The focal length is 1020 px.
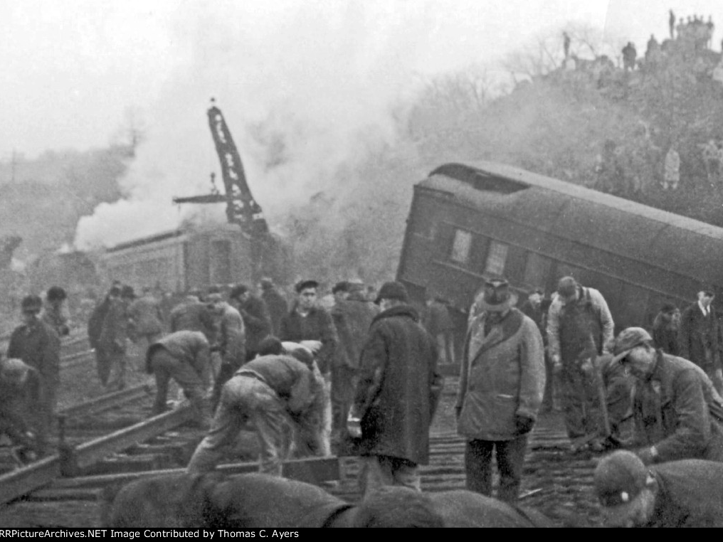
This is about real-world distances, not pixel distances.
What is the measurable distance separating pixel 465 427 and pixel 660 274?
9.51 metres

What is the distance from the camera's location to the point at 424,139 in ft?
120

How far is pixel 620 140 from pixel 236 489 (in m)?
33.0

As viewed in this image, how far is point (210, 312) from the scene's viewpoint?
486 inches

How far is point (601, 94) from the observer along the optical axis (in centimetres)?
3784

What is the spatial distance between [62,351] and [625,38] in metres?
14.2

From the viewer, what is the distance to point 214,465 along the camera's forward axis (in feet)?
24.1

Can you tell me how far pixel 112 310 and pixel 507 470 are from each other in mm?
9846

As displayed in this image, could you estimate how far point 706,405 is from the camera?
530 centimetres

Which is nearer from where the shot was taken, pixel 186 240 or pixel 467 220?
pixel 467 220

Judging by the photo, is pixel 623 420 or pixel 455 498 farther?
pixel 623 420

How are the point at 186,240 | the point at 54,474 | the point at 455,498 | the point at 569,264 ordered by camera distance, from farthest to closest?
the point at 186,240, the point at 569,264, the point at 54,474, the point at 455,498

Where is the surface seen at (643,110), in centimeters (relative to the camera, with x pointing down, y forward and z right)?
(-605, 3847, 1064)

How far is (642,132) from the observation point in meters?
35.7

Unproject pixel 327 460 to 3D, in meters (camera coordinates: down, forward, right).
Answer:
(1.47, 7.93, -0.26)

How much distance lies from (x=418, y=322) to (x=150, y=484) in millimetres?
2611

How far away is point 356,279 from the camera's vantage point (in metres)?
11.3

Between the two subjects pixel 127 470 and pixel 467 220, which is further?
pixel 467 220

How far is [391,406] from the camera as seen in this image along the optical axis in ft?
21.2

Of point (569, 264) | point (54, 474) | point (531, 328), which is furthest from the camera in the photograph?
point (569, 264)

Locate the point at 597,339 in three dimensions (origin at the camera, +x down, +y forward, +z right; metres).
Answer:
(0.67, 9.92, 2.30)

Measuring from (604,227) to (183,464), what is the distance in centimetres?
889

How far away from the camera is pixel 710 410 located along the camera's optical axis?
5395 millimetres
